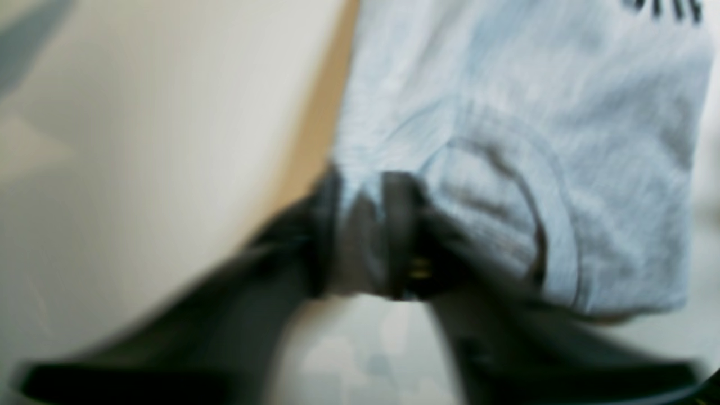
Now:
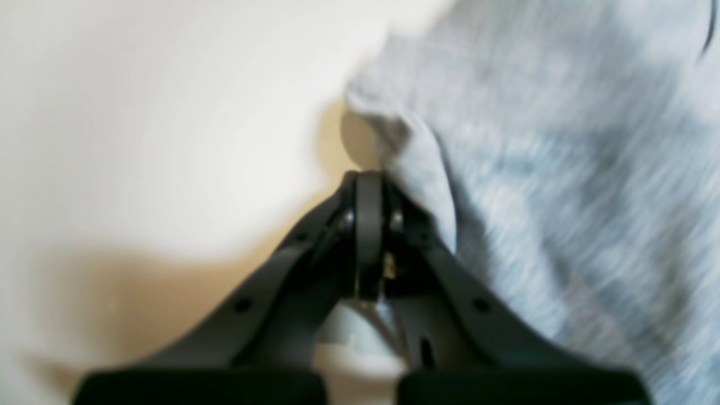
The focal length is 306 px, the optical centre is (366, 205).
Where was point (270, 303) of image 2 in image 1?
on the gripper
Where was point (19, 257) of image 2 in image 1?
[192, 38]
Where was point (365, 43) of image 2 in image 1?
out of view
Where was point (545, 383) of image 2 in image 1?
on the gripper
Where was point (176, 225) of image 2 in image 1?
[312, 16]
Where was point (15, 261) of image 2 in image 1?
[188, 41]
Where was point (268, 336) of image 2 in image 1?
on the gripper
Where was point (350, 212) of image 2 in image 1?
on the gripper
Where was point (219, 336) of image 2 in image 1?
on the gripper
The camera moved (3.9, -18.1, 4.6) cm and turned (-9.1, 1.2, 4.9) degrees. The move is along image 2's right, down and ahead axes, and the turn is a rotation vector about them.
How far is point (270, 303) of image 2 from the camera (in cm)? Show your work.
Same point in image 1: it moves with the camera, so can't triangulate
Depth ≈ 6.4 cm
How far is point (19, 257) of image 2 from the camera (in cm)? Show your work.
Same point in image 1: (192, 38)
Lens distortion: too large to triangulate
Depth ≈ 16.4 cm
